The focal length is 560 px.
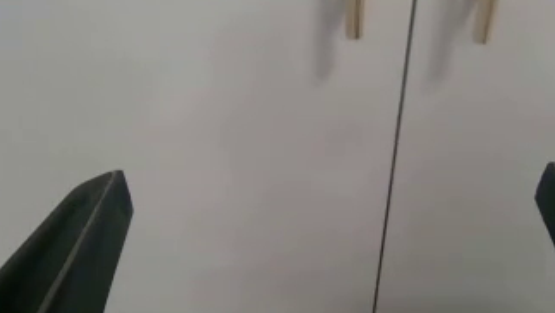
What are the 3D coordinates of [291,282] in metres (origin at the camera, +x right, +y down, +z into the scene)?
(0.014, 0.130, 0.569)

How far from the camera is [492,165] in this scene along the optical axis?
1.474ft

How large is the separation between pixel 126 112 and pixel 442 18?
0.244 metres

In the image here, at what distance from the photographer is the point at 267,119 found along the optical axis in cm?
44.0

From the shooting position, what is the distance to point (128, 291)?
0.601 meters

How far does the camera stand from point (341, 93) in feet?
1.376

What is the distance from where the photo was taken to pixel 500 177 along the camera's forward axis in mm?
456

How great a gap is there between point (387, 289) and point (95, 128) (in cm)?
32.1

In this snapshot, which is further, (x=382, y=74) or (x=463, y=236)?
(x=463, y=236)

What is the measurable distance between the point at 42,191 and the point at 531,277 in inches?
18.49

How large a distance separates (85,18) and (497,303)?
0.466 metres

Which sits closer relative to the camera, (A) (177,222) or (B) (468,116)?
(B) (468,116)

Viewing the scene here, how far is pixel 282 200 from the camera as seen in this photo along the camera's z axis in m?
0.495

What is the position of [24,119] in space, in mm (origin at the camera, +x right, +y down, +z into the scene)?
(-202, -29, 461)

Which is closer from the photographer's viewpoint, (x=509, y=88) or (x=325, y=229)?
(x=509, y=88)

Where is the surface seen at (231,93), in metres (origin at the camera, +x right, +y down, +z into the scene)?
(-0.034, -0.046, 0.428)

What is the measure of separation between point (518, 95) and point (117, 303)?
18.17 inches

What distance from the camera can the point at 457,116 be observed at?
42.2cm

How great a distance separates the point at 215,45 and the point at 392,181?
18.3cm

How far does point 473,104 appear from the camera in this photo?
41.4 cm

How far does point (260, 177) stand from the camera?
48.0cm
